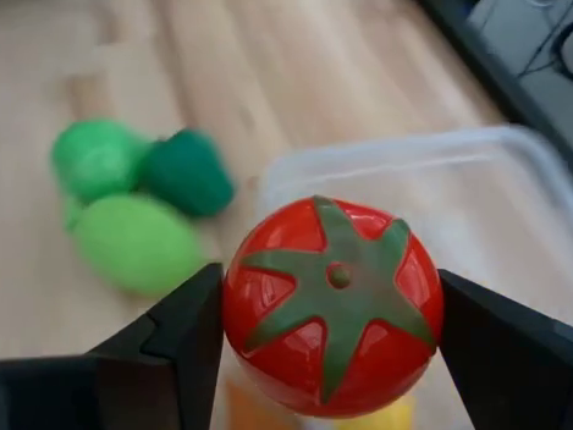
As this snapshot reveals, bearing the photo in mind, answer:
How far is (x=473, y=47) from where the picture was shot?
13.48 inches

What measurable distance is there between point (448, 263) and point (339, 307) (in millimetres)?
201

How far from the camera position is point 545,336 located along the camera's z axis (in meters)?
0.068

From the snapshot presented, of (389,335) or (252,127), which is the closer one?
(389,335)

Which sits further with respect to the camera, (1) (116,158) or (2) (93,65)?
(2) (93,65)

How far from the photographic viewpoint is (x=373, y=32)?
36.2 centimetres

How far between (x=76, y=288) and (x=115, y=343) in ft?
0.626

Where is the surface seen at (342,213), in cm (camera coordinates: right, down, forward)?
(1.4, 0.0, 9.6)

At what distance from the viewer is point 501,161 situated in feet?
1.000

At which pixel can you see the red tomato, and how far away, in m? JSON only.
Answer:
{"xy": [330, 306], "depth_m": 0.083}

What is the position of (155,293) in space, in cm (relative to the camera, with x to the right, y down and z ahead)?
(-7.7, 4.6, 23.4)

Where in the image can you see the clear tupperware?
[490, 204]

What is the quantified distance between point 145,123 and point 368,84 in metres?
0.180

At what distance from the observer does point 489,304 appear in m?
0.083

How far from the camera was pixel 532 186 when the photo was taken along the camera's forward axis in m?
0.296

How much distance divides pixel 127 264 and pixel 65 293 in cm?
5.5

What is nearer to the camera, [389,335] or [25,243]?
[389,335]

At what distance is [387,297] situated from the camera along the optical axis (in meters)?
0.084

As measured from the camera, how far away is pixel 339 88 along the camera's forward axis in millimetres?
325
